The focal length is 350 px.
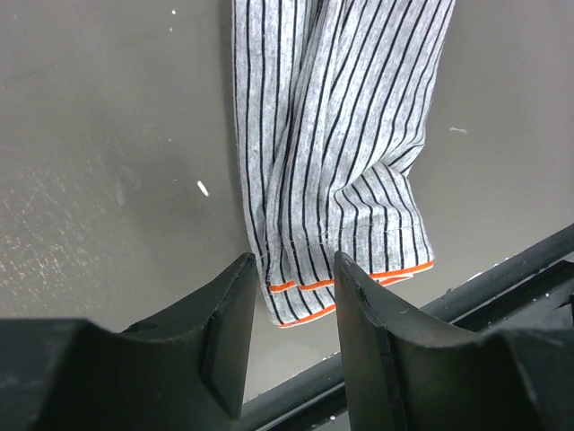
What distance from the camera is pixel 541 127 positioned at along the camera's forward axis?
0.201 meters

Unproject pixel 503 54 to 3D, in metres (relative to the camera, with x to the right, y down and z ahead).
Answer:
(0.111, -0.085, 0.182)

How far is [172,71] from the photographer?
0.468ft

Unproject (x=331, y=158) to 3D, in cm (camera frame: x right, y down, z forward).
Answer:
(1.7, -2.4, 14.8)

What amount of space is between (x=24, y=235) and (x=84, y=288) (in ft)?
0.106

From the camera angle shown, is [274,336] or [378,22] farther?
[274,336]

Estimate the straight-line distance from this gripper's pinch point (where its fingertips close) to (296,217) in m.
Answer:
0.019

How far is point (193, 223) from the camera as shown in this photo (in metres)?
0.161

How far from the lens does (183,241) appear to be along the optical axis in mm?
161

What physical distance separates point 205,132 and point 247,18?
0.048m

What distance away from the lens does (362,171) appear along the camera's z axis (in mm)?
155

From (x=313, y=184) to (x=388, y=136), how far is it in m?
0.040

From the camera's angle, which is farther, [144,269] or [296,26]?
[144,269]

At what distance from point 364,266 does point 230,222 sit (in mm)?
65

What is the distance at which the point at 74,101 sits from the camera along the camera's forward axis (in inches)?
5.36

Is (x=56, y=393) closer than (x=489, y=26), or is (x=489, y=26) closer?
(x=56, y=393)

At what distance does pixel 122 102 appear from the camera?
141 millimetres

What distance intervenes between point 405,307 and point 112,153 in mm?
127

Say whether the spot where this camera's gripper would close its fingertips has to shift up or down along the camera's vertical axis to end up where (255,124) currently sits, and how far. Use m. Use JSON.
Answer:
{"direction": "up", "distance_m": 0.057}

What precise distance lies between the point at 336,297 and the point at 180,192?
0.081 metres

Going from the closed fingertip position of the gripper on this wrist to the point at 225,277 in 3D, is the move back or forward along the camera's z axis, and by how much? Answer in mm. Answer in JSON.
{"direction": "back", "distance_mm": 37}

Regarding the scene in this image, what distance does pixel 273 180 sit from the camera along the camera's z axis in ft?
0.491

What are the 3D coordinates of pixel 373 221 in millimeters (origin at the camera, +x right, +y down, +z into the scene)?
(36, 2, 153)

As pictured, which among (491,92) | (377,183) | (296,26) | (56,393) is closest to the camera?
(56,393)

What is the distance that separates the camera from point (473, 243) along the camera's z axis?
0.683 ft

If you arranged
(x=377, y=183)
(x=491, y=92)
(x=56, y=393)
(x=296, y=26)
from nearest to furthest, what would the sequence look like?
(x=56, y=393)
(x=296, y=26)
(x=377, y=183)
(x=491, y=92)

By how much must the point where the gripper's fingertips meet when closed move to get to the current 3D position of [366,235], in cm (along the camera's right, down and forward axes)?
(3.2, -1.1, 0.4)
